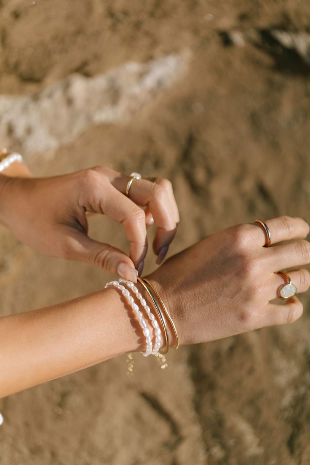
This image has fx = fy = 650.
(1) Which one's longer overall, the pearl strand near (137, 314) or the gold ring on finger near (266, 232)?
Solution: The pearl strand.
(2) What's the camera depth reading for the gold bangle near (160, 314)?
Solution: 18.7in.
